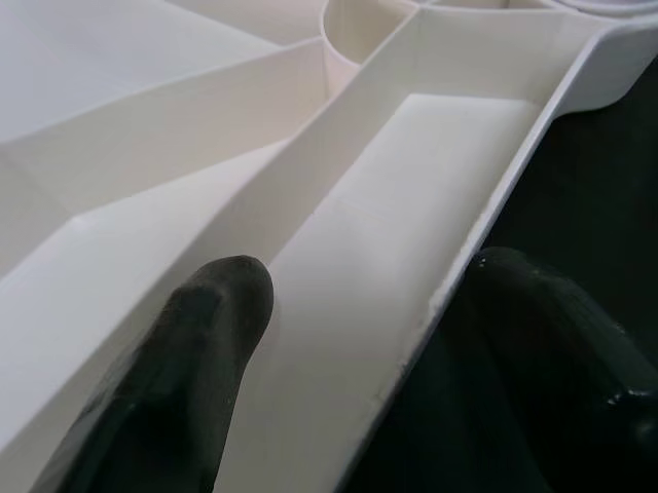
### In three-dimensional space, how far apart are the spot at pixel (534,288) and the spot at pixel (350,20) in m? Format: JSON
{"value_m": 0.137}

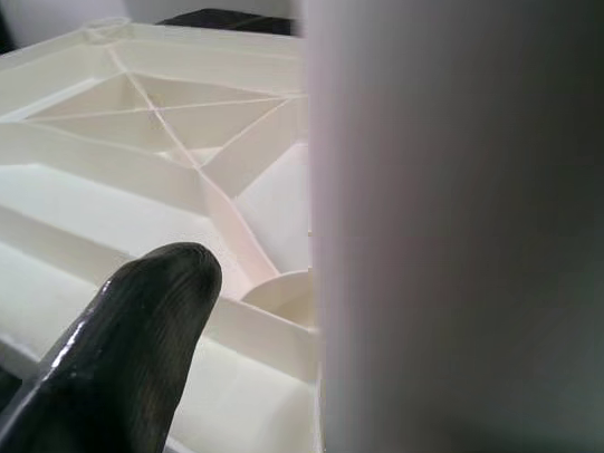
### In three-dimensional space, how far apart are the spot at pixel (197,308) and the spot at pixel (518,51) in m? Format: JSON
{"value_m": 0.066}

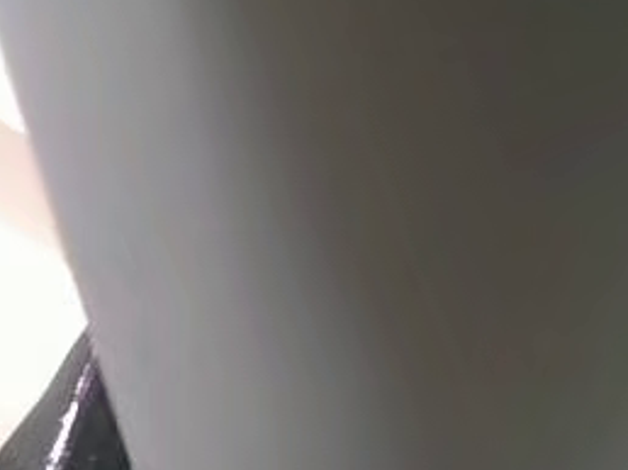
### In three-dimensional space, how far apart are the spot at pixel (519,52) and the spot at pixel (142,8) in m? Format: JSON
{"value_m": 0.020}

